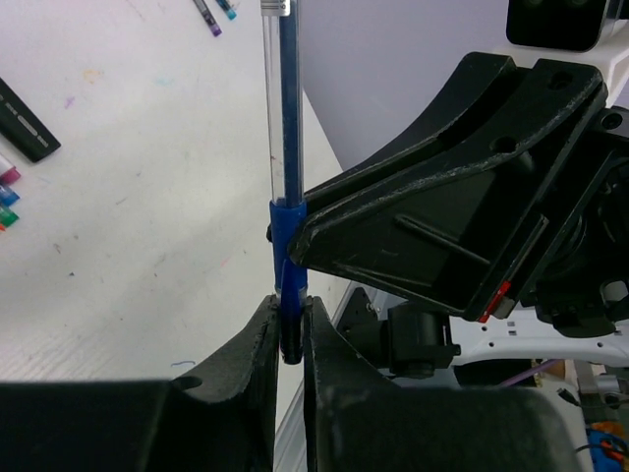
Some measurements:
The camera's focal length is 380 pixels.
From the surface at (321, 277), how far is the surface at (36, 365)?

344 millimeters

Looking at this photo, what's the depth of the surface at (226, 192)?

412 millimeters

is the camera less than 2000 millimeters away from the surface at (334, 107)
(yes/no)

Yes

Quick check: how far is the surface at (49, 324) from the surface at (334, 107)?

533 millimeters

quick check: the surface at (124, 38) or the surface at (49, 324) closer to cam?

The surface at (49, 324)

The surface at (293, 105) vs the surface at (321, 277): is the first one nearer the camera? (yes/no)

Yes

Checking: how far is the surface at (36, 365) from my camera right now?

237 millimeters

